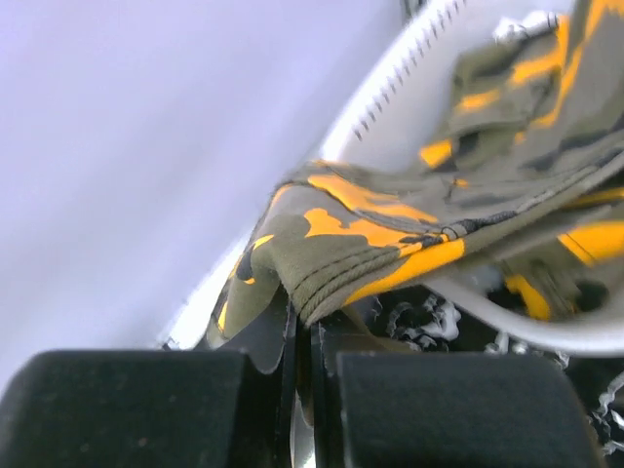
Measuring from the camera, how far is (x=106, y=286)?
0.47 meters

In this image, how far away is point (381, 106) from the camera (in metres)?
0.37

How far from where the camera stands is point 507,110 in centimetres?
35.2

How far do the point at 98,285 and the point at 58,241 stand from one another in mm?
82

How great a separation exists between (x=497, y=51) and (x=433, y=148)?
12.2 centimetres

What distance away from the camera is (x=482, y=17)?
0.40 m

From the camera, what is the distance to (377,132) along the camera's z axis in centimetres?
37.7

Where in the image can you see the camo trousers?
(390, 235)

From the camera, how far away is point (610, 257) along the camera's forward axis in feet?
0.82

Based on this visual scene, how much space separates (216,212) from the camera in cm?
53.4

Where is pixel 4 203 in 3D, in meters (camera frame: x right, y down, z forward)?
(-0.283, -0.031, 0.344)

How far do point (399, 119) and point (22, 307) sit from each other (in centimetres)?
44.9

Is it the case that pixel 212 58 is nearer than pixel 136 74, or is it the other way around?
pixel 136 74

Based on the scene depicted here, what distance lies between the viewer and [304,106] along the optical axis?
0.55m

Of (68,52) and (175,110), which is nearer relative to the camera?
(68,52)

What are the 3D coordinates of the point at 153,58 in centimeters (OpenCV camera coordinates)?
(-15.8, -17.7, 37.3)

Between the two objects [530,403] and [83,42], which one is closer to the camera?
[530,403]

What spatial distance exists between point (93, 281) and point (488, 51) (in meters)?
0.51
